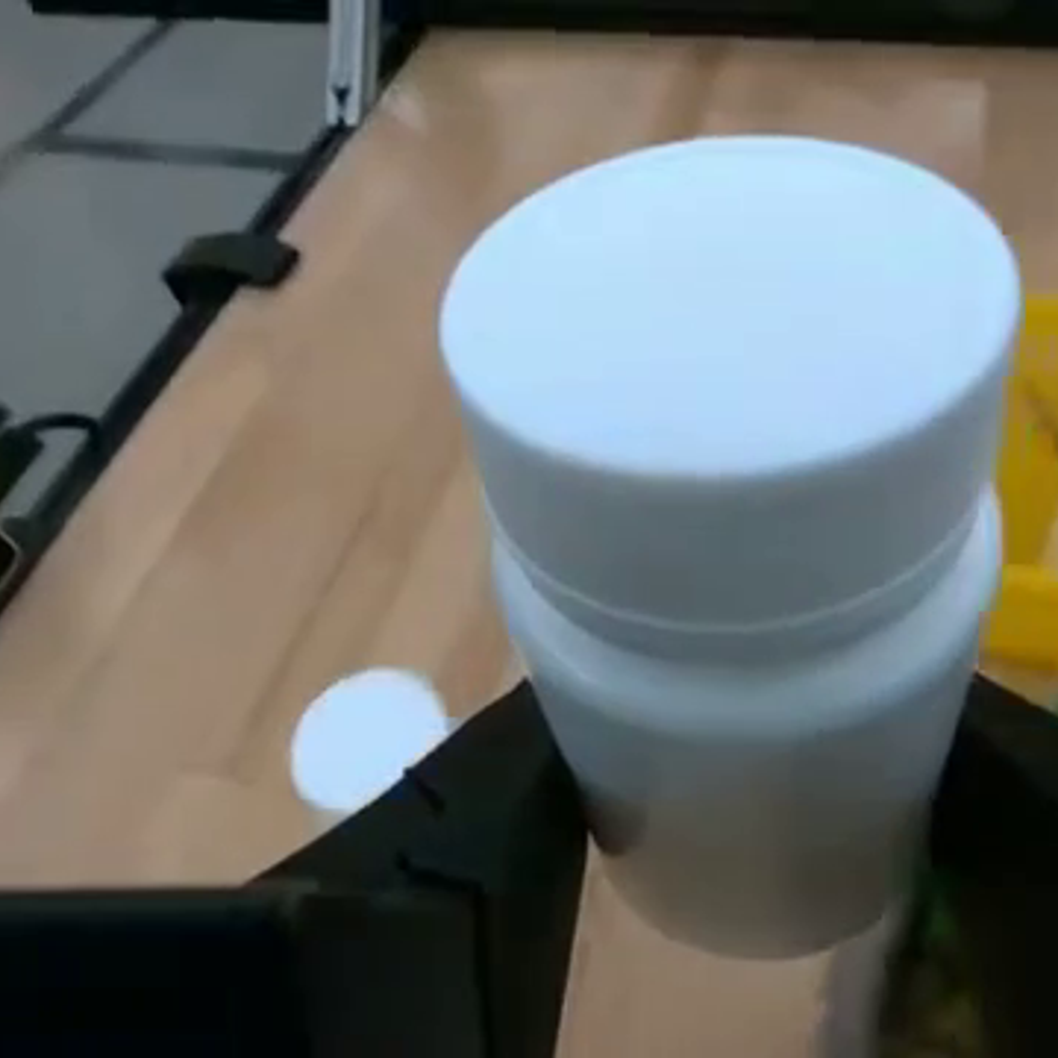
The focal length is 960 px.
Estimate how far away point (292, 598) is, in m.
0.325
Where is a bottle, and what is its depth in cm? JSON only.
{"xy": [730, 312], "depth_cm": 6.2}
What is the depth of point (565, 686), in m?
0.071
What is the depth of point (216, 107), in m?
2.188
